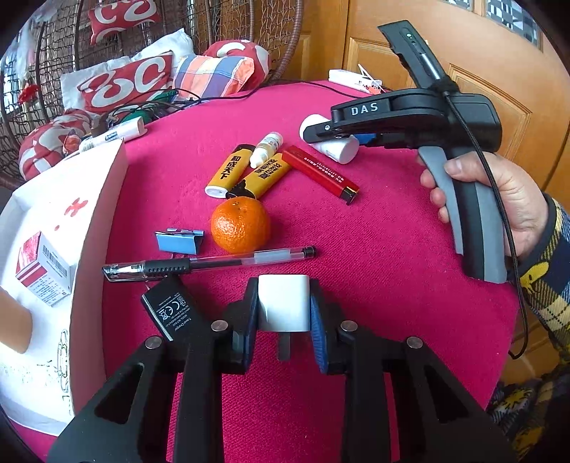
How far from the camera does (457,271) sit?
5.64 inches

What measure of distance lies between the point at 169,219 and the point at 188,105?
1.133 feet

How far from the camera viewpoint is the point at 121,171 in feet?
0.644

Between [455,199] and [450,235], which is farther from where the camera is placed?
[450,235]

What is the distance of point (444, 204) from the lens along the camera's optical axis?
0.137m

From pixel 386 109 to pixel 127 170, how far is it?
28.7cm

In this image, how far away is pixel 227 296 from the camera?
0.132m

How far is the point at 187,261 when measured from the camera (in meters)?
0.125

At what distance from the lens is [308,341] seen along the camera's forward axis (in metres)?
0.115

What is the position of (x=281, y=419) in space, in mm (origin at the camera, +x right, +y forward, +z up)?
(0, 85, -98)

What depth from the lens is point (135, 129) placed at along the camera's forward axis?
0.882 feet

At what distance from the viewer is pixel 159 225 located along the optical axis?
0.545 ft

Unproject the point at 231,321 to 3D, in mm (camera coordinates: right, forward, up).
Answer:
(-21, 84, -37)

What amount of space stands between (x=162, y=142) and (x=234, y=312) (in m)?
0.289

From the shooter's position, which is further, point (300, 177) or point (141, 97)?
point (141, 97)

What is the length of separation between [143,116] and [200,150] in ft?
1.016
